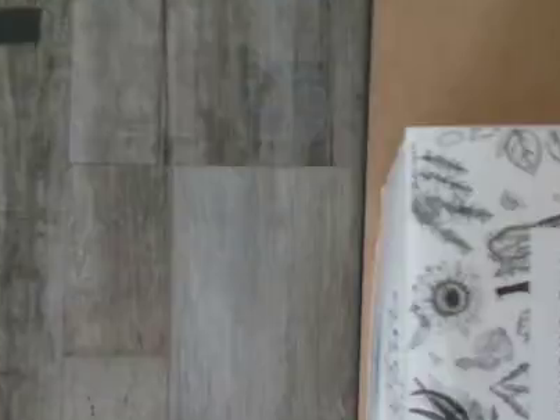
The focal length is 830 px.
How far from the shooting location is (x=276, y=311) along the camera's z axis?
425 mm

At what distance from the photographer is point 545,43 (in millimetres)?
346

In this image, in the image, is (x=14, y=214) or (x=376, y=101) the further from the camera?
(x=14, y=214)

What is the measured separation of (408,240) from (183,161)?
0.902ft

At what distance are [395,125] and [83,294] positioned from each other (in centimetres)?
18.7

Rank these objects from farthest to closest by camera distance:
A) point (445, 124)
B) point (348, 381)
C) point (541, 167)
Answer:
point (348, 381), point (445, 124), point (541, 167)

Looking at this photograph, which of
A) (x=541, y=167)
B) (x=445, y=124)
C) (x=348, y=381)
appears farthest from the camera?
(x=348, y=381)

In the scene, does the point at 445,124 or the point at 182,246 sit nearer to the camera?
the point at 445,124

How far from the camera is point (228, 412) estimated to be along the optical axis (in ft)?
1.39

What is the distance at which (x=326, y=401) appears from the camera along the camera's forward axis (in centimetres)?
42.1

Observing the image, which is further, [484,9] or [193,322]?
[193,322]

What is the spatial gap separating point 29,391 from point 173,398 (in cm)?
7.3

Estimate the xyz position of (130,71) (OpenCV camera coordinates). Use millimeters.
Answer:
(-76, -71, 437)

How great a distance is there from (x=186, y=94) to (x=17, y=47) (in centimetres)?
9.0

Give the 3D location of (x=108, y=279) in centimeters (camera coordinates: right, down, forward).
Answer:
(-8.7, 3.5, 43.2)

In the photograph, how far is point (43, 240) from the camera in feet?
1.43

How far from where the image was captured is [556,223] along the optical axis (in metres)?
0.16

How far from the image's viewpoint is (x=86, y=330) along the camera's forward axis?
43.1 cm

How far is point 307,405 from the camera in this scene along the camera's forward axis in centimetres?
42.2

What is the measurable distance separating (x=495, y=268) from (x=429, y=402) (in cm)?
3.0

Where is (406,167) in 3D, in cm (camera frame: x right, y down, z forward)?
(2.6, -0.9, 17.2)

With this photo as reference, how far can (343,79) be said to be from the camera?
1.409 ft

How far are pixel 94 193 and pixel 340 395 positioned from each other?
16.2 centimetres
